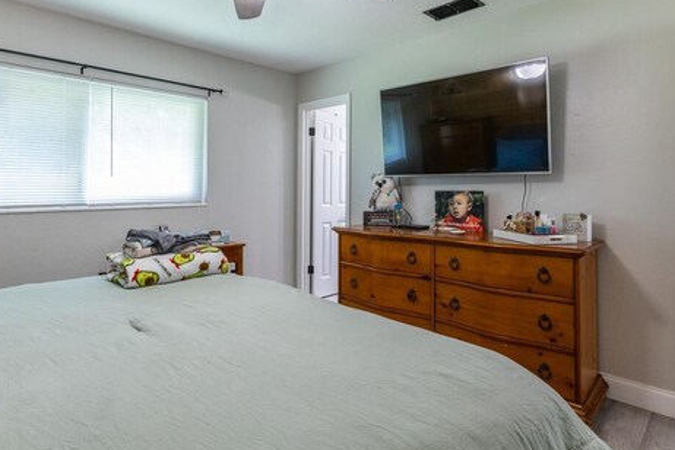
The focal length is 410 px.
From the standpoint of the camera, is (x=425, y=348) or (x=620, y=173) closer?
(x=425, y=348)

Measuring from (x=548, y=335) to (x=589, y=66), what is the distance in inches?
63.6

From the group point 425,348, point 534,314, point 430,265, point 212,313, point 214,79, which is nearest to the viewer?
point 425,348

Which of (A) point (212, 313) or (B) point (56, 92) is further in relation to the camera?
(B) point (56, 92)

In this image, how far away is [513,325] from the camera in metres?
2.30

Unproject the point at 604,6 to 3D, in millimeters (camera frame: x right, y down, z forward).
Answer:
(1581, -1300, 2362)

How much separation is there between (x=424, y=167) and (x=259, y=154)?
171cm

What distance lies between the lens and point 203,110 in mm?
3561

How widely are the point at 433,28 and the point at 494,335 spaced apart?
220 centimetres

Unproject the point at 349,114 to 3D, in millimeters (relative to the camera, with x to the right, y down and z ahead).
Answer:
(115, -1043, 3777)

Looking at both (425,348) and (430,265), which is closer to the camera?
(425,348)

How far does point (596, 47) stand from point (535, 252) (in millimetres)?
1334

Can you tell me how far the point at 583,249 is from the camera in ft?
6.88

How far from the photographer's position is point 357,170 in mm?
3774

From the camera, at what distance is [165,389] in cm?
100

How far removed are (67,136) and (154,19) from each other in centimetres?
103

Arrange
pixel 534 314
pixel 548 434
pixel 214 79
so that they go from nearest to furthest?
pixel 548 434 < pixel 534 314 < pixel 214 79

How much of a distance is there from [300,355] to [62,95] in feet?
9.01

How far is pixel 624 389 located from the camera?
2.46 meters

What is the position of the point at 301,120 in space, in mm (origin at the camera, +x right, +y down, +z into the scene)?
(-379, -1112, 4245)

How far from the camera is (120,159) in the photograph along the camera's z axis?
123 inches

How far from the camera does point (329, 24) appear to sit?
9.47 feet

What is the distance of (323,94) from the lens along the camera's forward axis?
401 centimetres
